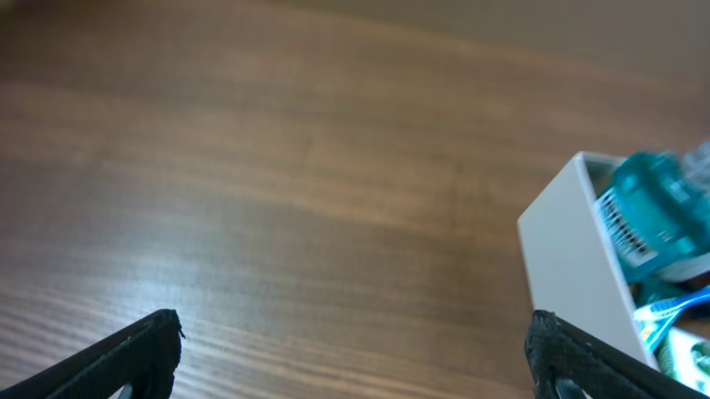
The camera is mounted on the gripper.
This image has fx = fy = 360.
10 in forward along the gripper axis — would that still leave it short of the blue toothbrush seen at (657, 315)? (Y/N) N.
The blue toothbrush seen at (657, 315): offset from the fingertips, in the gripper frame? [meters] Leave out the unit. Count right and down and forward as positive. (+0.239, +0.134, +0.143)
